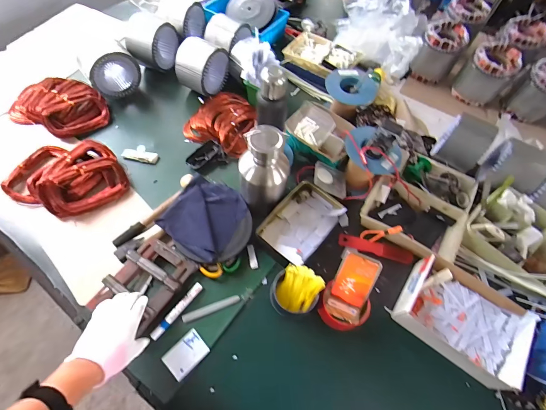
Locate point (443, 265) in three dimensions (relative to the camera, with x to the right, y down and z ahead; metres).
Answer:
(0.412, 0.146, 0.685)

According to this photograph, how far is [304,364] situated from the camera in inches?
25.46

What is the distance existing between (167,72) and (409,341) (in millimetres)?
1136

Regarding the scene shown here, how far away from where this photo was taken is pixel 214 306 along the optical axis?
65.2 cm

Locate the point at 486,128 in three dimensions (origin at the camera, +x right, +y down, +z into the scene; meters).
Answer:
(0.611, -0.218, 0.807)

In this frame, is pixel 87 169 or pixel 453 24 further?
pixel 453 24

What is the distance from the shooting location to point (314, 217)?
2.510 ft

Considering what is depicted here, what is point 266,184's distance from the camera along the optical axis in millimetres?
680

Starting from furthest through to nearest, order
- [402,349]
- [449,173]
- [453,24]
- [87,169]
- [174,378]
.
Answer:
[453,24] > [449,173] > [87,169] > [402,349] > [174,378]

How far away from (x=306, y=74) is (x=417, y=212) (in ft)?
2.02

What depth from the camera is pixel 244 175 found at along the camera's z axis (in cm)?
67.4

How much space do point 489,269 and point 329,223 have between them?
439 millimetres

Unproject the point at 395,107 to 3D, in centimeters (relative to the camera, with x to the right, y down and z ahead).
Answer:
(44.9, -35.7, 103.0)

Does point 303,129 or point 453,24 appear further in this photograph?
point 453,24

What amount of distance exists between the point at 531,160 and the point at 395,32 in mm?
682

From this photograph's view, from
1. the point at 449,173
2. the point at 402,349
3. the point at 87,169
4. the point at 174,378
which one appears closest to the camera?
the point at 174,378

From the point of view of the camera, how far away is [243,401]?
0.59 meters

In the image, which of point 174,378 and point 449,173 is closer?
point 174,378

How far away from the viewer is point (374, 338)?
67.0 centimetres

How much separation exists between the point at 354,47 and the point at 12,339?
187.6 centimetres

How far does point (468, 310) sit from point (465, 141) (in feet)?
1.67

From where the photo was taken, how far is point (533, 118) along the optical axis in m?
1.02

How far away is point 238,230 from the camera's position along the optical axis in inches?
27.58
